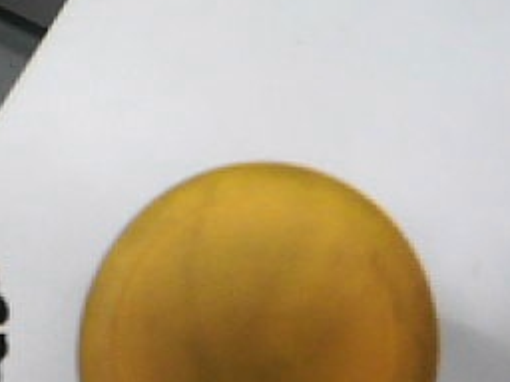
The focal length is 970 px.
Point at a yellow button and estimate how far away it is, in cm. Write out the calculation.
Position in the image: (257, 345)
Opposite edges: (80, 350), (437, 350)
Span in pixels = 437 - 80 = 357 px
True span ≈ 3.7 cm
Depth = focal length * true span / span in pixels = 970 * 3.7 / 357 = 10.1 cm
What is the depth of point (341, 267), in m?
0.102
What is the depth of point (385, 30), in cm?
19.2
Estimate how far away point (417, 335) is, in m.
0.101
